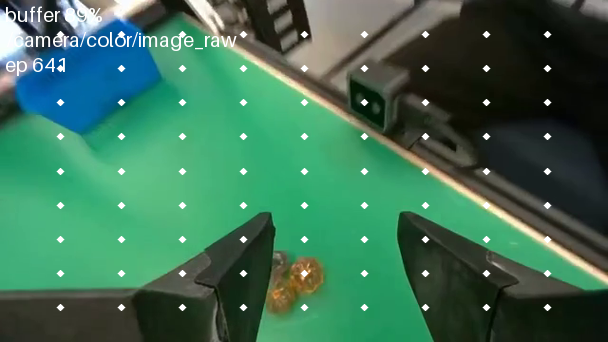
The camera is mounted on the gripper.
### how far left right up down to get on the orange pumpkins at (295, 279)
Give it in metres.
left by 0.018 metres; down by 0.082 metres

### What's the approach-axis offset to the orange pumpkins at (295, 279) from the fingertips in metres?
0.073 metres

